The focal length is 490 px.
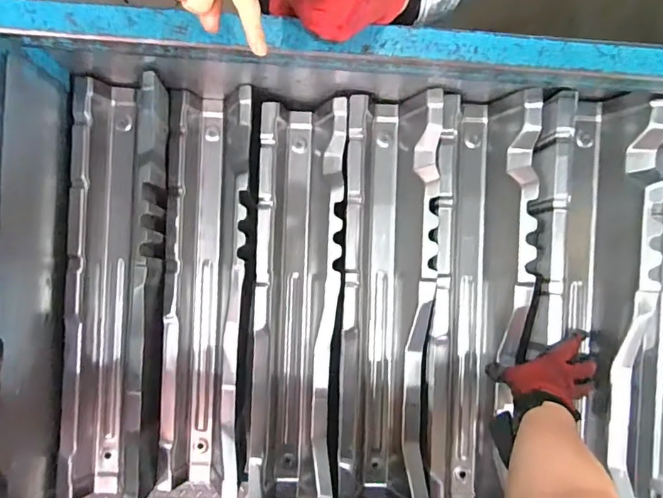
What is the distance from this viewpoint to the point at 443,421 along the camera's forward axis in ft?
2.24

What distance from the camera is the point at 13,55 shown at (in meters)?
0.57

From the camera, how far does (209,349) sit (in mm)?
768

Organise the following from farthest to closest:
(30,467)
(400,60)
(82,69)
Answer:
(82,69) > (30,467) > (400,60)

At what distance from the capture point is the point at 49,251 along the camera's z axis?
2.230 feet

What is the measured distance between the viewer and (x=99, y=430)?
718 mm

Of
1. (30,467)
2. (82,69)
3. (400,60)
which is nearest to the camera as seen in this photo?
(400,60)

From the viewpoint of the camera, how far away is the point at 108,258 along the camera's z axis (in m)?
0.73

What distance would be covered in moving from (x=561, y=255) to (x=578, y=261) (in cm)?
6.7

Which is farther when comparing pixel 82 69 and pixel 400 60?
pixel 82 69

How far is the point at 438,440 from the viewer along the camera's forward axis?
0.68 m

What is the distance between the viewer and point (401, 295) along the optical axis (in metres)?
0.74

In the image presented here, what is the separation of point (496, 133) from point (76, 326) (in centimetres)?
67.6

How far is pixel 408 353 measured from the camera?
0.71 m

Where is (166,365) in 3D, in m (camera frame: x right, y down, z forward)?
(-0.253, 0.181, 0.740)

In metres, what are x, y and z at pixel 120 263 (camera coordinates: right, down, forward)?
(-0.317, 0.024, 0.732)

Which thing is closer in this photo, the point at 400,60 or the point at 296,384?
the point at 400,60

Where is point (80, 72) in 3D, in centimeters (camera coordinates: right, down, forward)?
(-35.5, -24.7, 70.7)

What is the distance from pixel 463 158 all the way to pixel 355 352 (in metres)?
0.33

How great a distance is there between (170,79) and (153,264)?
0.917 feet

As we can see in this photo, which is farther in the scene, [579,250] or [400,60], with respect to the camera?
[579,250]

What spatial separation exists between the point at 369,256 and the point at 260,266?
0.17 meters

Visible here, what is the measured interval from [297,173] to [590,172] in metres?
0.43
